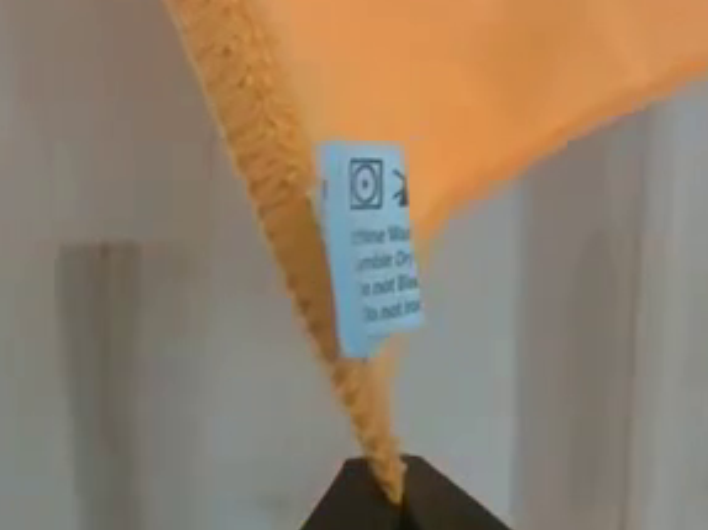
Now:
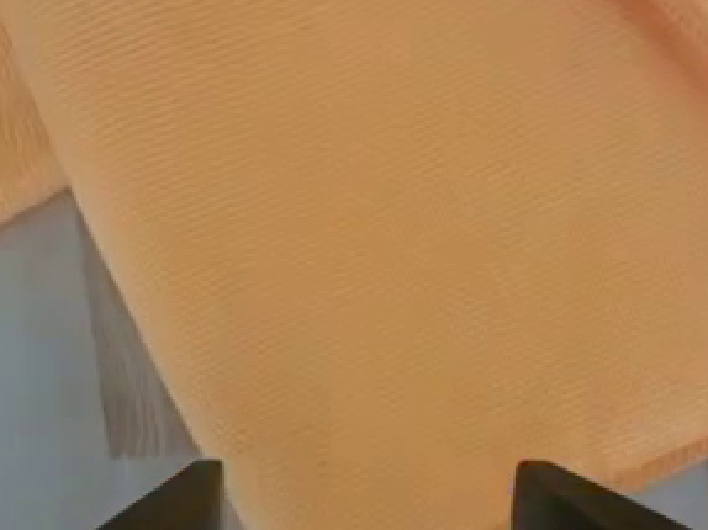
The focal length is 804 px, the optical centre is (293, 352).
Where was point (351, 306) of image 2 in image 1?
out of view
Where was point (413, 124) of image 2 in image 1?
out of view
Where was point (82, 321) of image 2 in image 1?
out of view
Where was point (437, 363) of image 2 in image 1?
out of view
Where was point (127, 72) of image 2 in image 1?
out of view
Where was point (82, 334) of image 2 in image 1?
out of view
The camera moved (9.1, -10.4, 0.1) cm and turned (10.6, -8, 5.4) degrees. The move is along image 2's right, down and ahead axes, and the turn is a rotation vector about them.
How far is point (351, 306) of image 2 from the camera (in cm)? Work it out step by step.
In image 1: out of view, so can't triangulate
Depth by eye ≈ 19.7 cm
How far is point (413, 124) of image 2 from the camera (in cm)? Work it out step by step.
In image 1: out of view, so can't triangulate
Depth by eye ≈ 19.7 cm
